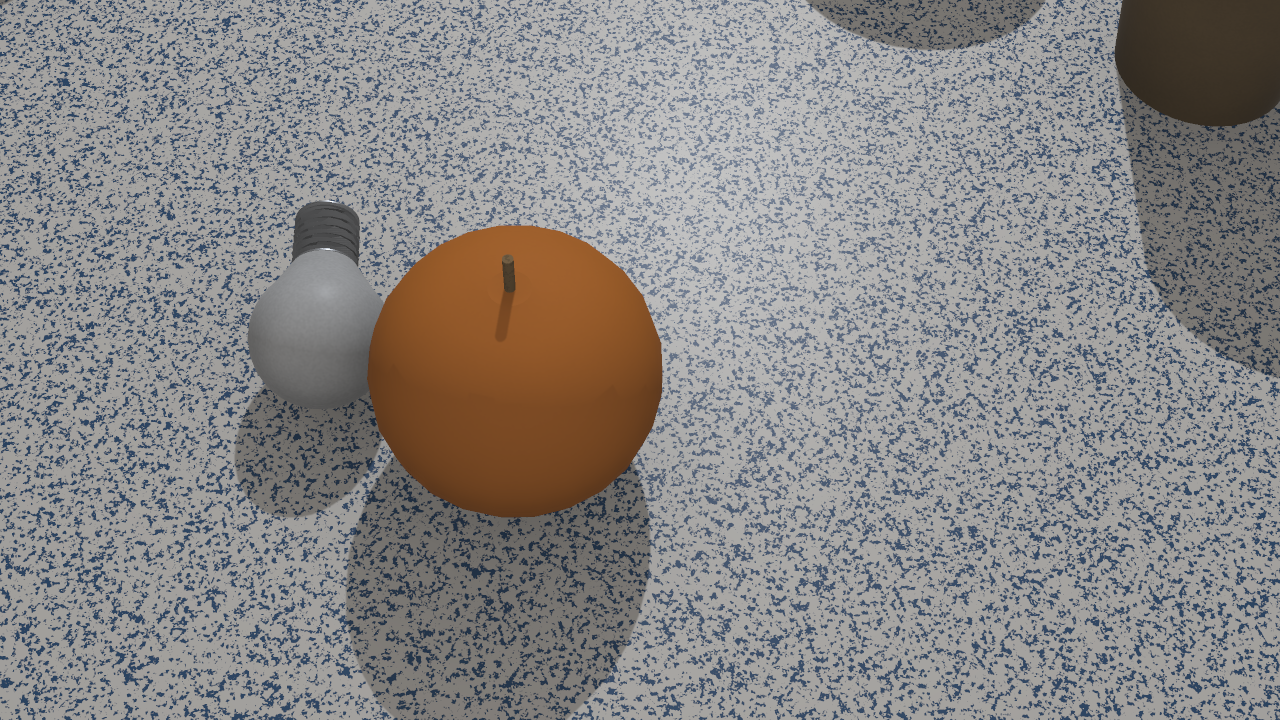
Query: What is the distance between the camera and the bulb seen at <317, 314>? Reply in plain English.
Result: The depth is 15.8 inches.
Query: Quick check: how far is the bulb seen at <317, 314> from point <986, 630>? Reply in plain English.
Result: About 6.8 inches, straight-line.
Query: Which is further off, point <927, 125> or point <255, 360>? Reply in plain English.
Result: Point <927, 125> is further.
